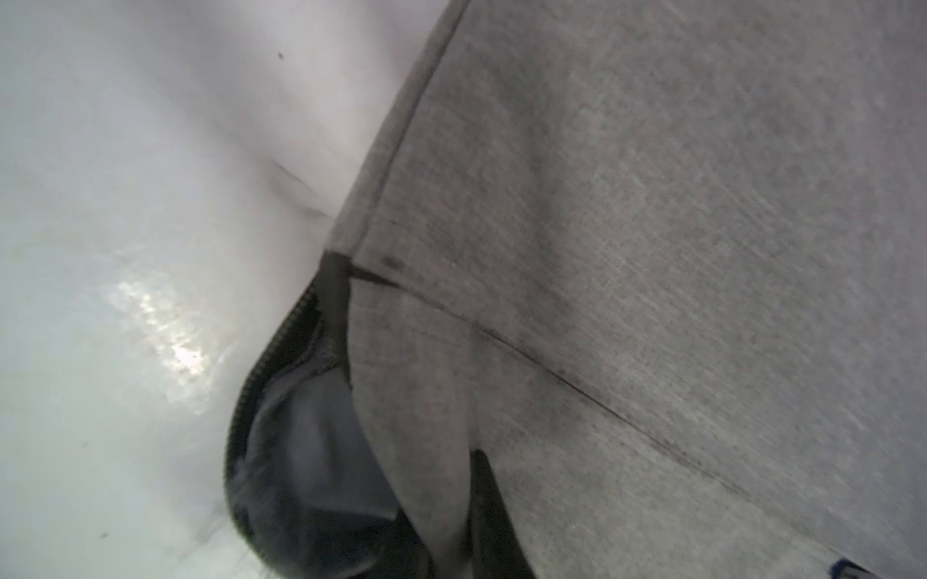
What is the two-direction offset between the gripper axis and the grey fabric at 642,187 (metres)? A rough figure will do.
Right 0.05 m, up 0.07 m
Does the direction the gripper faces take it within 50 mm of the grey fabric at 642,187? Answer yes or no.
No
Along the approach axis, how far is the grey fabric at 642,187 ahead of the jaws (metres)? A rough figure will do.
Approximately 0.03 m
